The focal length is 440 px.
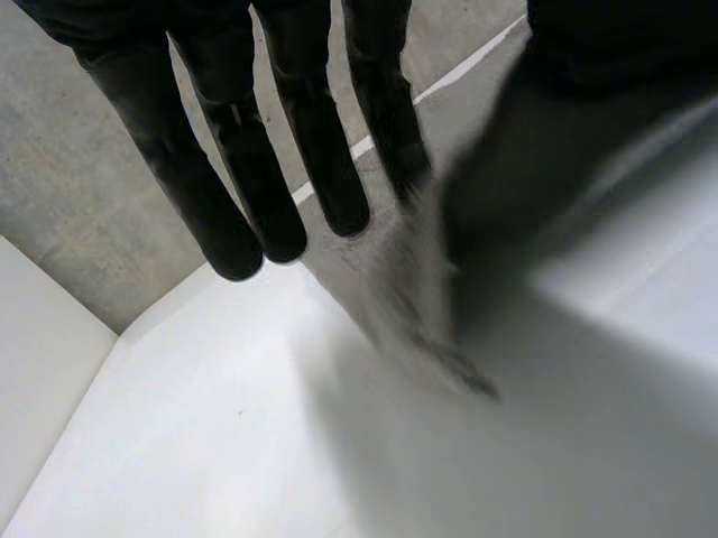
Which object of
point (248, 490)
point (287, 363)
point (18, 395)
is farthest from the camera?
point (18, 395)

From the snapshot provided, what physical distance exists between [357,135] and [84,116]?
351mm

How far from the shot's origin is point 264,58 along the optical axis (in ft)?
1.879

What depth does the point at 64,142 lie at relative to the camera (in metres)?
0.546

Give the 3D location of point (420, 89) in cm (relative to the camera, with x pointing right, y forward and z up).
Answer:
(8.7, 63.5, 26.6)

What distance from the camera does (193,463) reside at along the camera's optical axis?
7.93 inches

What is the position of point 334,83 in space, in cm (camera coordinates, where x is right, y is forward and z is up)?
(-3.5, 60.6, 26.2)

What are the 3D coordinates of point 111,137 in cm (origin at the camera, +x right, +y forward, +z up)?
(-31.7, 55.8, 17.3)

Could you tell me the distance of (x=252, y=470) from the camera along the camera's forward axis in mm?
169

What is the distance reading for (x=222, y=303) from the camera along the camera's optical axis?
386mm

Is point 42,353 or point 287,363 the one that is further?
point 42,353

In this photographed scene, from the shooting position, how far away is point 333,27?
58.7cm

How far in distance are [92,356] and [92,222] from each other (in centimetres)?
17.9

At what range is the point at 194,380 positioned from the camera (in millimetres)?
282

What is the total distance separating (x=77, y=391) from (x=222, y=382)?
32.1cm

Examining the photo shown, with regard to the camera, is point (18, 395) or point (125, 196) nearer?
point (18, 395)

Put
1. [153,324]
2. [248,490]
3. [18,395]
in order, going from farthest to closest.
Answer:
1. [153,324]
2. [18,395]
3. [248,490]

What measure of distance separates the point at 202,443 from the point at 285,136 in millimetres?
482

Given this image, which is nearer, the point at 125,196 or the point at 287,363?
the point at 287,363

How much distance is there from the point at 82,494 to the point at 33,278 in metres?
0.394

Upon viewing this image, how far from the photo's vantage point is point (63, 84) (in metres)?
0.528

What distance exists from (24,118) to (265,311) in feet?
1.519

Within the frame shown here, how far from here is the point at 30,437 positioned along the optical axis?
38.3 centimetres
